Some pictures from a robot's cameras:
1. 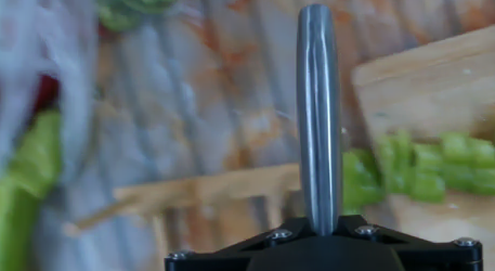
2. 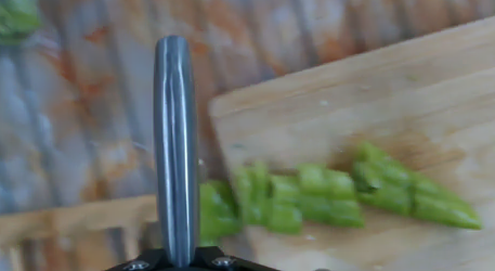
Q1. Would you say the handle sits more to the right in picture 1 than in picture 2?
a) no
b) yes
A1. b

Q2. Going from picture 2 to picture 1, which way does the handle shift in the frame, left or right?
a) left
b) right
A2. b

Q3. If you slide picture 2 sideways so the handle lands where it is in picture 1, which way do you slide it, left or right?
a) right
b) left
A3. a

